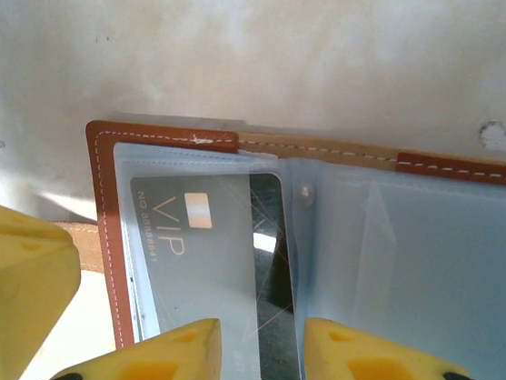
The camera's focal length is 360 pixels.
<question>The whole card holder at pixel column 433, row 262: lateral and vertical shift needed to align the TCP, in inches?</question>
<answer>1.7 in to the right / 0.8 in up.</answer>
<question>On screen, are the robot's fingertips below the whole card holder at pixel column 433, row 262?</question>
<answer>Yes.</answer>
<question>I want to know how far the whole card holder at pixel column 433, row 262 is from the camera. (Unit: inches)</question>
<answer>Around 3.5 in.</answer>
